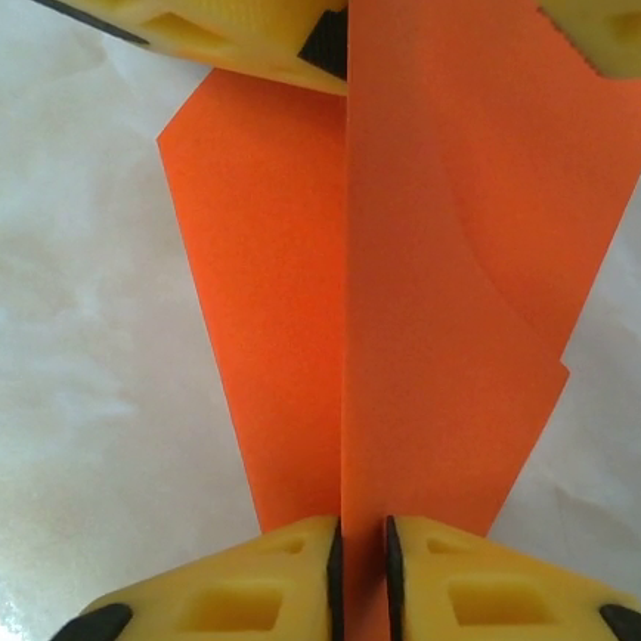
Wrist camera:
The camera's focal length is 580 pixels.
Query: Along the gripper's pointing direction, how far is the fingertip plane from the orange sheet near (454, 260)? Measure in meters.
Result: 0.046m.
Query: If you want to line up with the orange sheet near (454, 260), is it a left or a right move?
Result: Right.
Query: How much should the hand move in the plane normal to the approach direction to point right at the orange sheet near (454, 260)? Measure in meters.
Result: 0.018m to the right, 0.032m up.
